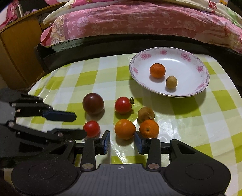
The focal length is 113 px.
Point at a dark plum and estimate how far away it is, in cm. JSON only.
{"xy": [93, 103], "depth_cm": 19.5}
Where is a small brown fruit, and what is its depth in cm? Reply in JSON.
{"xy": [171, 82], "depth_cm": 19.9}
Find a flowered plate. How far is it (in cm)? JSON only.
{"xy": [163, 52], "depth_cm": 27.3}
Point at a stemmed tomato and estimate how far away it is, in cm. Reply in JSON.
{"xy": [123, 105], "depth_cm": 19.4}
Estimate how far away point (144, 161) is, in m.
0.152
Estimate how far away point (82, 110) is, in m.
0.229
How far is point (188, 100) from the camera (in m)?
0.199
